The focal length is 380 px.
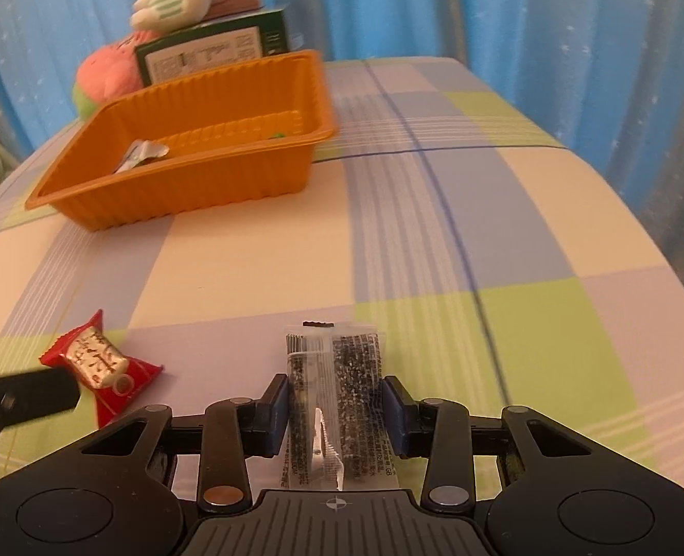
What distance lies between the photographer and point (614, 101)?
610mm

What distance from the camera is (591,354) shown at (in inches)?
6.99

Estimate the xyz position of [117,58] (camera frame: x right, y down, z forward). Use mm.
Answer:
(-351, -350, 456)

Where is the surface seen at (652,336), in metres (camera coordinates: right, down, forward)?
(0.190, 0.033, 0.177)

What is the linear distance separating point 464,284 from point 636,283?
0.129 m

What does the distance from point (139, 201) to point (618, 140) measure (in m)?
0.945

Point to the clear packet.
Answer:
(336, 389)

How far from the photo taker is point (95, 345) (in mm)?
171

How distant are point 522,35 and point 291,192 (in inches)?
25.75

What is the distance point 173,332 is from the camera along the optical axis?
8.50 inches

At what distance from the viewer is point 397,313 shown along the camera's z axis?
21.3cm

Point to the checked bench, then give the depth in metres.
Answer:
[491,224], 0.260 metres

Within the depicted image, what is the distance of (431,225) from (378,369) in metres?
0.150

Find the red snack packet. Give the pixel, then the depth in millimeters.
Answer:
[99, 363], 167 millimeters

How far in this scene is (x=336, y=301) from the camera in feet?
0.733

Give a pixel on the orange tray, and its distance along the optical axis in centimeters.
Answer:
(193, 183), 27.2 centimeters

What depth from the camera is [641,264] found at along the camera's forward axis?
0.716ft

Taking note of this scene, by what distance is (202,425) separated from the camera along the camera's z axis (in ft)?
0.276

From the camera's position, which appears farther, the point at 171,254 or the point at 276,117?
the point at 276,117

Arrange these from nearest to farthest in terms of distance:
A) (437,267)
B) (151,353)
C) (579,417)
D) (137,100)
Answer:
1. (579,417)
2. (151,353)
3. (437,267)
4. (137,100)

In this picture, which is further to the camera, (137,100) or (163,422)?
(137,100)
